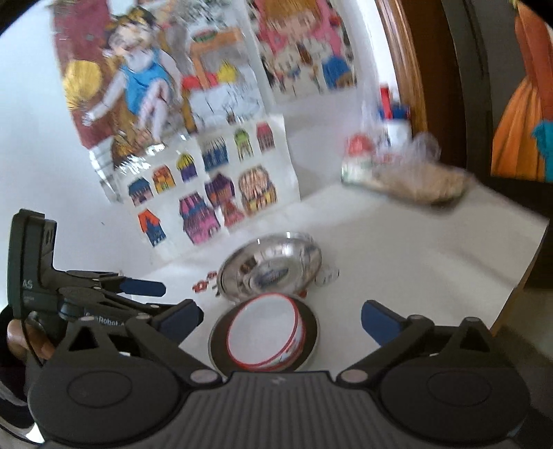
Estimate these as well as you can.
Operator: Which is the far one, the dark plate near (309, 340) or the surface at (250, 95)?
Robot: The surface at (250, 95).
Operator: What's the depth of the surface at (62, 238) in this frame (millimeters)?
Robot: 404 millimeters.
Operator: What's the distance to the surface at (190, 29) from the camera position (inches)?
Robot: 14.0 inches.
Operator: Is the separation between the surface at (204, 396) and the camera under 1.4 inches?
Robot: Nope.
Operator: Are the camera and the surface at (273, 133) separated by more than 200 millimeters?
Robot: Yep.
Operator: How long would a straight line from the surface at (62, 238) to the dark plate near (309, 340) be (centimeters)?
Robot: 53.2 centimeters.
